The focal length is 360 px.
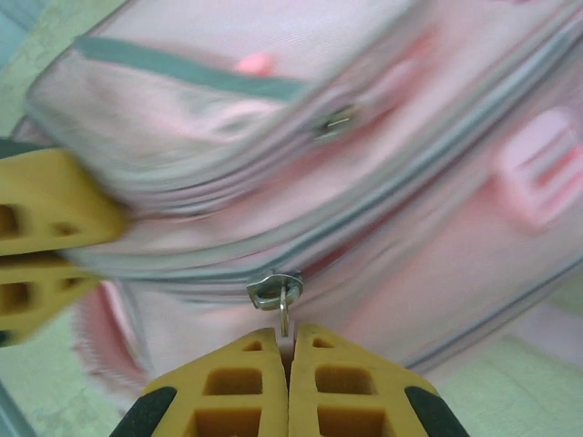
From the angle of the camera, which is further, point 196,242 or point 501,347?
point 501,347

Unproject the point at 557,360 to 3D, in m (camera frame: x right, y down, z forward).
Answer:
(0.145, 0.078, 0.192)

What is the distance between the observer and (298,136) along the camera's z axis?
0.302 feet

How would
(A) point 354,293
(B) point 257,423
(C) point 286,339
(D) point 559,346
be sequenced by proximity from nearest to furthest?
(B) point 257,423
(C) point 286,339
(A) point 354,293
(D) point 559,346

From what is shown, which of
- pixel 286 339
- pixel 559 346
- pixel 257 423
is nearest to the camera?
pixel 257 423

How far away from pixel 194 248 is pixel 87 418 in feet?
0.928

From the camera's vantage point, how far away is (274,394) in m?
0.062

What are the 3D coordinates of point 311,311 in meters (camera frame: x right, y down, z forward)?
(0.006, 0.027, 0.101)

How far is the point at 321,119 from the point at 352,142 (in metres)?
0.010

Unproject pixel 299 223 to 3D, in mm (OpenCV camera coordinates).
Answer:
(2, 2, 90)

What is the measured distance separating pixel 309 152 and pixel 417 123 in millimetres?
30

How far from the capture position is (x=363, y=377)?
7.0 cm

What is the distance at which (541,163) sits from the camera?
0.109 m

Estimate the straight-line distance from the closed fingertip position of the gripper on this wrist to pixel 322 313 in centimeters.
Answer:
1.4

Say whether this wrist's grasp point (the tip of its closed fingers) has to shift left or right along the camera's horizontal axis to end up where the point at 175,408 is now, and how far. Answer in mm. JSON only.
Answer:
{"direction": "left", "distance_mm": 19}

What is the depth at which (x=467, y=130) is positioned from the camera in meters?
0.098

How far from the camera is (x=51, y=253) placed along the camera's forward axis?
0.109 metres

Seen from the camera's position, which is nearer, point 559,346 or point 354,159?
point 354,159

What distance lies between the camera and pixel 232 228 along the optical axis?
93 millimetres

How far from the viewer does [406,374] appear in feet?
0.223

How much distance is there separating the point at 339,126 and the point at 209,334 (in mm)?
68

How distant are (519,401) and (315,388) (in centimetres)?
19.0

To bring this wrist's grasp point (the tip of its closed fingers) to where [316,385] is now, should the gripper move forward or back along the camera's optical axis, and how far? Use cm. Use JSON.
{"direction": "back", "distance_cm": 2.6}

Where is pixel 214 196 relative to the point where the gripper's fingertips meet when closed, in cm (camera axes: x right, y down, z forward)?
(-2.0, -3.9, 0.1)

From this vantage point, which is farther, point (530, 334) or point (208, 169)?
point (530, 334)

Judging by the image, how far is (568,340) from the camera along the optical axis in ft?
0.634
